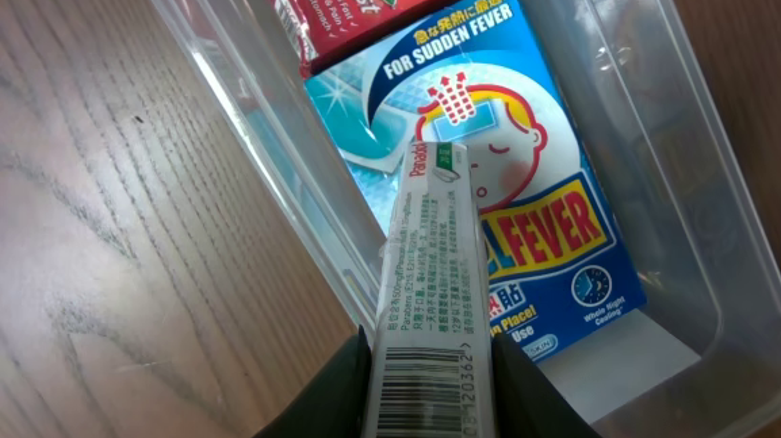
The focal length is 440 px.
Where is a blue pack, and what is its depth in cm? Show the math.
Position in the image: (450, 83)
Endpoints: (405, 30), (568, 344)
Size in pixels = √((568 − 405)² + (344 − 30)²) = 354 px
True size ≈ 16.9 cm
Depth = focal length × true size ÷ size in pixels = 440 × 16.9 ÷ 354 = 21.0 cm
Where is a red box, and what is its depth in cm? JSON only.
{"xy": [341, 4], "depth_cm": 17.8}
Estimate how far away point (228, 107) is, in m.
0.216
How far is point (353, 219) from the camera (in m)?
0.232
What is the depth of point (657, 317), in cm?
26.0
